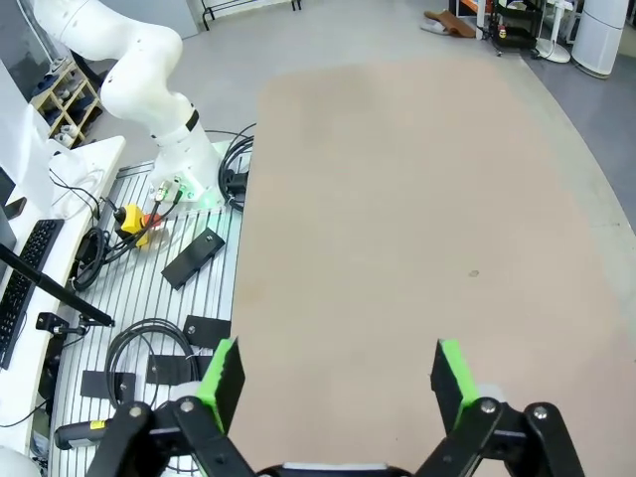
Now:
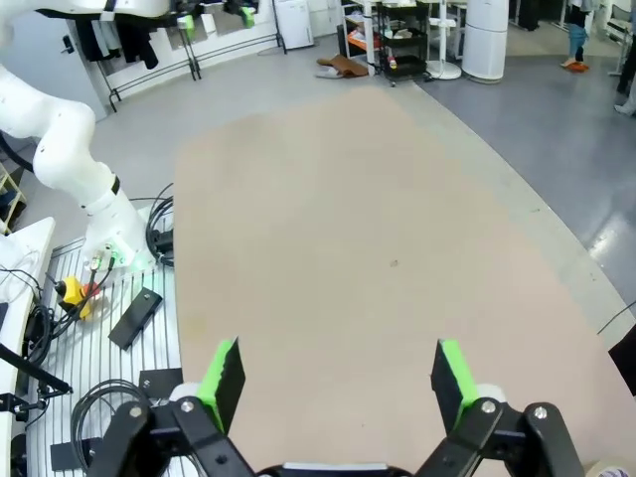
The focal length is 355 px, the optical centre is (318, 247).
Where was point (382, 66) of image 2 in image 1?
[490, 32]
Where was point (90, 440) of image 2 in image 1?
[123, 374]
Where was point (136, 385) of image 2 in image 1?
[180, 329]
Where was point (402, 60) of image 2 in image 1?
[512, 31]
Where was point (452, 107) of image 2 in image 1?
[555, 93]
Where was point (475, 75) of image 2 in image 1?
[584, 64]
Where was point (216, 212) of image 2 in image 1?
[296, 168]
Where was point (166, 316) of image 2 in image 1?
[225, 262]
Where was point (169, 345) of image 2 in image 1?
[223, 293]
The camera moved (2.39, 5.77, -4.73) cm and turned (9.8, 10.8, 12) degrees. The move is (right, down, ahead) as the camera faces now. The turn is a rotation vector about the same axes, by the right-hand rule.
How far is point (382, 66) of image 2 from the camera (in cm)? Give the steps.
Match in image 1: (490, 32)
Lens distortion: too large to triangulate
Depth by eye: about 277.0 cm
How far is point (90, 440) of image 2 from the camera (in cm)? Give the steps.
Match in image 1: (123, 374)
Lens distortion: too large to triangulate
Depth by eye: about 52.4 cm
